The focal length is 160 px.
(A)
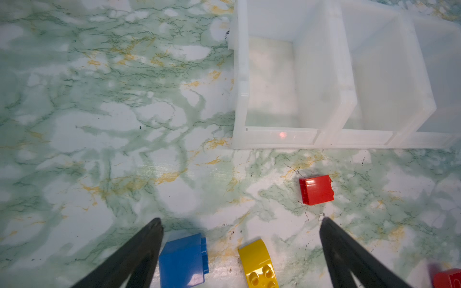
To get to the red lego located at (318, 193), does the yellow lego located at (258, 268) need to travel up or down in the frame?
up
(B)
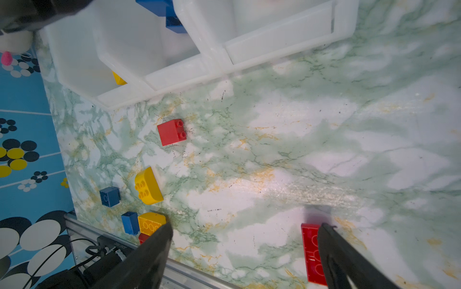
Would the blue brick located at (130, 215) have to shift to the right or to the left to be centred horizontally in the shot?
right
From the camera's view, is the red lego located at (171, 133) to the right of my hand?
No.
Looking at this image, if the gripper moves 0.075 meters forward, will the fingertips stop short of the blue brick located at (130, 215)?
Yes.
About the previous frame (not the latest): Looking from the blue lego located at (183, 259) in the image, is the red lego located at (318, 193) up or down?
up
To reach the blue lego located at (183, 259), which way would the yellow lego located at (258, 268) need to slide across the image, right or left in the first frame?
left
